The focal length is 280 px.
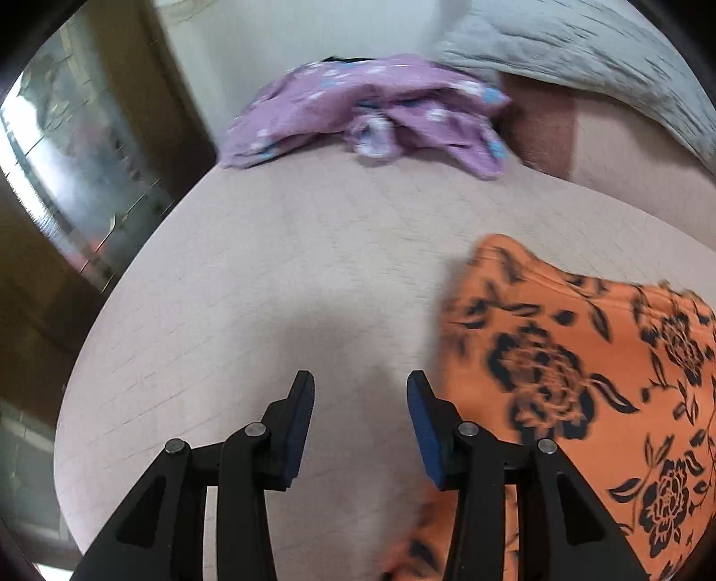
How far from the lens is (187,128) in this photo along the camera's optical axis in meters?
0.601

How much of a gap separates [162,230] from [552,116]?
24.37 inches

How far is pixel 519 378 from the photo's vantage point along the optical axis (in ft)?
0.408

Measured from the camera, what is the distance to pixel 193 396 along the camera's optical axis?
18.0 centimetres

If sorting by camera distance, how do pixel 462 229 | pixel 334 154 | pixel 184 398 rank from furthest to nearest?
1. pixel 334 154
2. pixel 462 229
3. pixel 184 398

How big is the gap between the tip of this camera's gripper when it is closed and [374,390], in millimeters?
40

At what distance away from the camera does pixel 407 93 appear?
0.734 ft

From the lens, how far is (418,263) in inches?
8.47

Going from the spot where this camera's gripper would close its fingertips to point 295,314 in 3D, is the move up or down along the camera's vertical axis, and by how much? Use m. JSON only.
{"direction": "up", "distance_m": 0.029}

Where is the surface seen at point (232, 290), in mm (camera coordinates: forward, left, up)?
(236, 115, 15)

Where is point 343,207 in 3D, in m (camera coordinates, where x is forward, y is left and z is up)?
(0.272, 0.014, 0.104)

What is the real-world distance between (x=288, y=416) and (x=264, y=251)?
20.7 centimetres

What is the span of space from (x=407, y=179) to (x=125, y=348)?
0.374 m

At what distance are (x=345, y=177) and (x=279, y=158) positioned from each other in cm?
13.7

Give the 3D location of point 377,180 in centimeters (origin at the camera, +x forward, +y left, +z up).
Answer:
(28.7, -2.3, 14.3)

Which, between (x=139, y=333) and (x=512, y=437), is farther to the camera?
(x=139, y=333)

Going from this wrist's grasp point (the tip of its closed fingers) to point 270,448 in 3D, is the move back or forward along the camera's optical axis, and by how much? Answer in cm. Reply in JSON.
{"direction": "back", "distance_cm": 5.8}

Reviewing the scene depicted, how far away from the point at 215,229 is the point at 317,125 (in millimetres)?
185

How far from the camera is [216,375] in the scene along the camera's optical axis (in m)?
0.188

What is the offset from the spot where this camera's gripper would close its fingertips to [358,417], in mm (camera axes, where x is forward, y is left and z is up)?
(26, -1, -32)

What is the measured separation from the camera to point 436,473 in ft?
0.223

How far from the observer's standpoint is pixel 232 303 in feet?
0.744

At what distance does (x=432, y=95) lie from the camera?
0.227 meters

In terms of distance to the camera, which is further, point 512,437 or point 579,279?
point 579,279

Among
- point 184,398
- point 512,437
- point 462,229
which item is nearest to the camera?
point 512,437

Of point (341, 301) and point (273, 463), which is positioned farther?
point (341, 301)

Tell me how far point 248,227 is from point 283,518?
282mm
